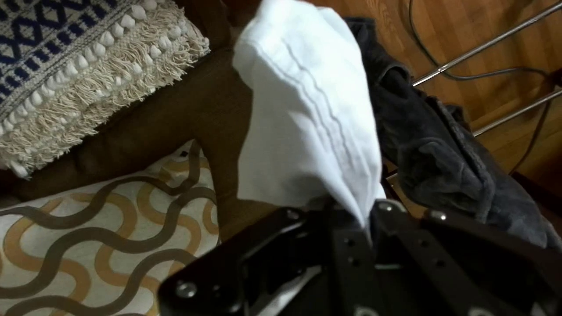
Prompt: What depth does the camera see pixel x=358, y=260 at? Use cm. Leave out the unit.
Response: 9.0

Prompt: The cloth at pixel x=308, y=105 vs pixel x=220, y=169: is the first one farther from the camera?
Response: No

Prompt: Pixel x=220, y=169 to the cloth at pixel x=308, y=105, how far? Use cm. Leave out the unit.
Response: 57.2

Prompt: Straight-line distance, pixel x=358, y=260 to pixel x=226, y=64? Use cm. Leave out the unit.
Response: 54.8

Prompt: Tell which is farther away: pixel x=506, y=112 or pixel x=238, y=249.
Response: pixel x=506, y=112

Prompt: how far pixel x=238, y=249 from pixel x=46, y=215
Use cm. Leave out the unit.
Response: 55.1

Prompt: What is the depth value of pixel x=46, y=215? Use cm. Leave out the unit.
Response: 51.1

